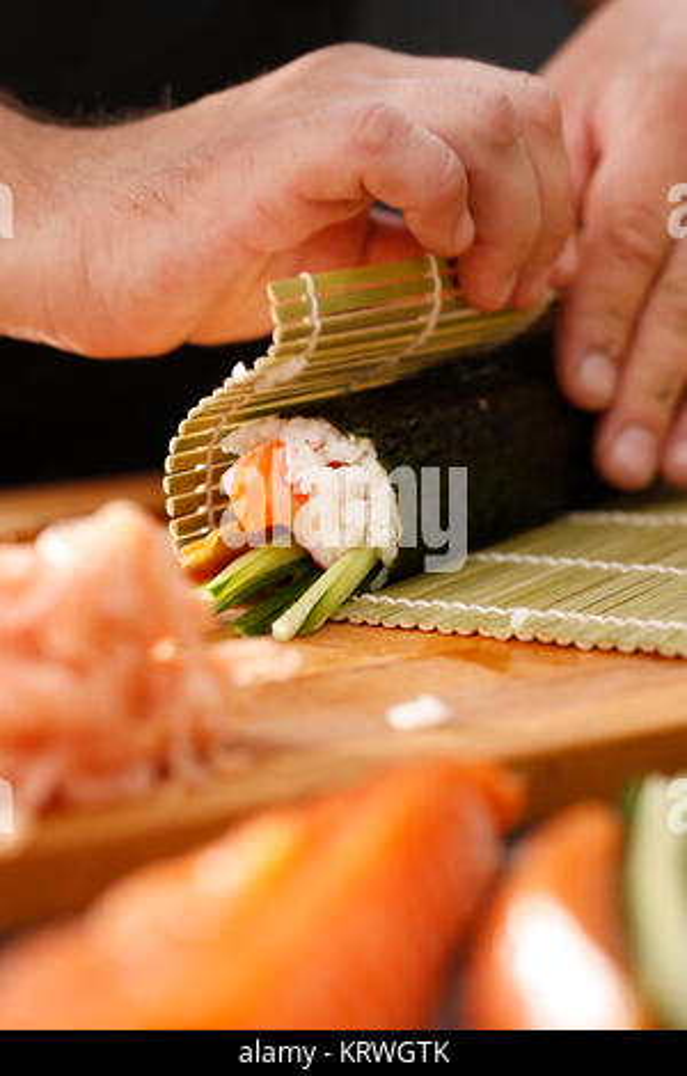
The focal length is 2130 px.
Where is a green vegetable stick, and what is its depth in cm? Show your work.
Position in the image: (326, 594)
Edge pixels: (278, 639), (374, 550)
Apparent size = √((374 − 278)² + (639 − 550)²) = 131 px
True size ≈ 3.9 cm
Distance = focal length × true size ÷ apparent size = 2130 × 3.9 ÷ 131 = 63.4 cm
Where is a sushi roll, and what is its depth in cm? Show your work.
Position in the image: (367, 497)
Edge pixels: (188, 562), (573, 410)
Apparent size = √((573 − 188)² + (562 − 410)²) = 414 px
True size ≈ 12.5 cm
Distance = focal length × true size ÷ apparent size = 2130 × 12.5 ÷ 414 = 64.3 cm
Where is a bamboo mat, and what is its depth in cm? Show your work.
Position in the image: (330, 360)
Edge pixels: (166, 465), (550, 296)
Apparent size = √((550 − 166)² + (465 − 296)²) = 420 px
True size ≈ 12.8 cm
Distance = focal length × true size ÷ apparent size = 2130 × 12.8 ÷ 420 = 64.9 cm
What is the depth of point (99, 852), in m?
0.454
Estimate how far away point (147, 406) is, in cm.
92.5
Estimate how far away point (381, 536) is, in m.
0.638
